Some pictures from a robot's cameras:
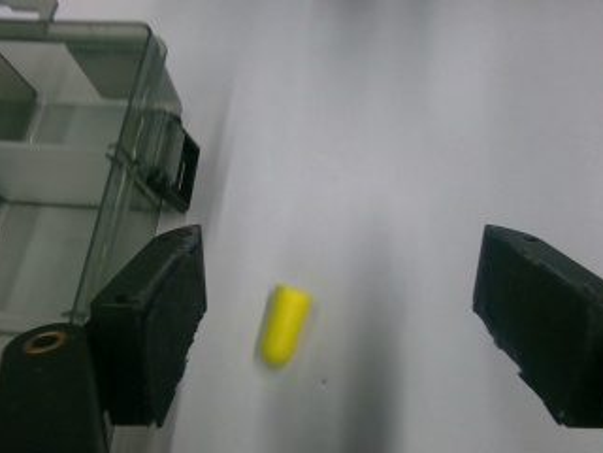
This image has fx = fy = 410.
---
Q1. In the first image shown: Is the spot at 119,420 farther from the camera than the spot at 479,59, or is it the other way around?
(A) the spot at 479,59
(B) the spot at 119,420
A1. (A)

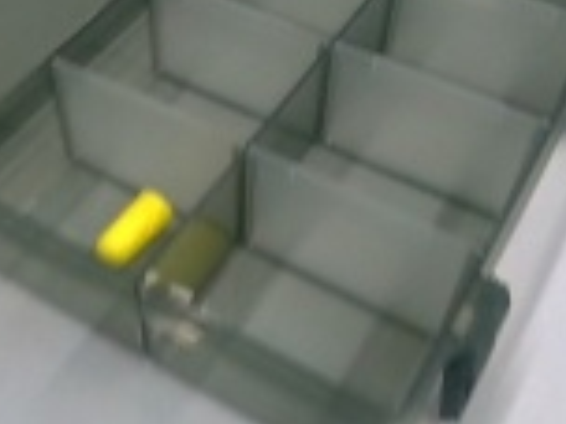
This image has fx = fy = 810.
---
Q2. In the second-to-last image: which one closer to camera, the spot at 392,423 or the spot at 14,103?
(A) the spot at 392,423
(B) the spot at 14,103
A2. (A)

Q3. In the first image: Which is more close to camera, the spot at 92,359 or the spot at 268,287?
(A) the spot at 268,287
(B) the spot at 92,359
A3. (B)

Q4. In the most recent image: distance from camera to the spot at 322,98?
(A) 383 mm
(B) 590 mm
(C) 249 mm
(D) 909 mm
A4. (C)

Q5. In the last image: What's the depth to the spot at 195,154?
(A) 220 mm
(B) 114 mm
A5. (A)

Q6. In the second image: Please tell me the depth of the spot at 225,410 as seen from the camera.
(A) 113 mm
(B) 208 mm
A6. (B)

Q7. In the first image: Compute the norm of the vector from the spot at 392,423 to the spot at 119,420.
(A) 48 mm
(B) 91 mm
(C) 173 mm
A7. (B)

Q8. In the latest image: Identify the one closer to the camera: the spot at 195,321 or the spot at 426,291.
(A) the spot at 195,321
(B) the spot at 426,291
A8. (A)

